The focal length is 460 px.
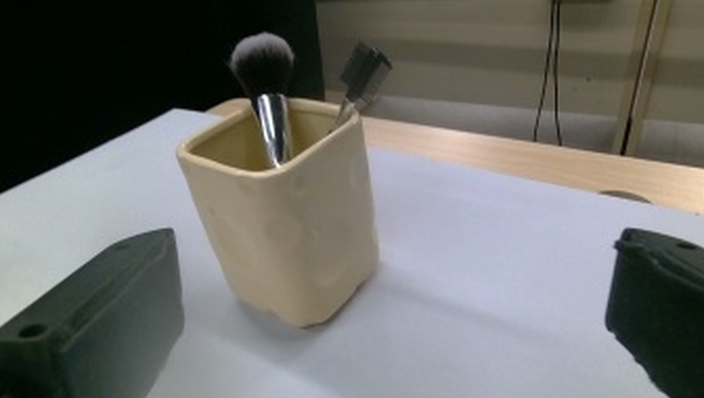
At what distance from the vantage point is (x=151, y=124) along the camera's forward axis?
59.3cm

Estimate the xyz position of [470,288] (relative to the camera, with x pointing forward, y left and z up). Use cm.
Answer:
(27.5, -7.2, -5.4)

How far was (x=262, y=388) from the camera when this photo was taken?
0.24 m

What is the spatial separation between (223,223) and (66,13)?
96.8 cm

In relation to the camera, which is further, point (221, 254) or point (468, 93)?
point (468, 93)

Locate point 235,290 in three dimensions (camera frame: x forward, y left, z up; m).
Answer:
(0.280, 0.072, -0.057)

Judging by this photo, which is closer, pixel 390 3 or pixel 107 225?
pixel 107 225

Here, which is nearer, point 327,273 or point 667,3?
point 327,273

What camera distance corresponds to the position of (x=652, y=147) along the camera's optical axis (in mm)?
1353

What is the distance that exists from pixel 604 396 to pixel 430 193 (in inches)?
7.65

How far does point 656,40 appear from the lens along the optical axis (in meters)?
1.19

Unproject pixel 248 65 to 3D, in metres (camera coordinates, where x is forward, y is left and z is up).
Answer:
(0.263, 0.059, 0.076)

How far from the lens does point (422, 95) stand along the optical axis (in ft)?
5.35

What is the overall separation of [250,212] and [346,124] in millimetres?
66

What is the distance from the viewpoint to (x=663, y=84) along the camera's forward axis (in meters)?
1.24

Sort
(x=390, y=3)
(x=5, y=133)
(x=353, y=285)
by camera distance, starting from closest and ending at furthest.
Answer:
(x=353, y=285)
(x=5, y=133)
(x=390, y=3)

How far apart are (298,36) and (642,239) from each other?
56.80 inches

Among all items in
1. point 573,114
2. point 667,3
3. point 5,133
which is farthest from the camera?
point 573,114

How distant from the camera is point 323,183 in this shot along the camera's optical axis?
0.740 ft

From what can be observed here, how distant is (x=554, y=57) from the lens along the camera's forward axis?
132.9 centimetres

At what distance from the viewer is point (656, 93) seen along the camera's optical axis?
1257 millimetres

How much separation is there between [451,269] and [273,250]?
0.12m

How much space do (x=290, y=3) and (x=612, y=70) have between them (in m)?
0.94
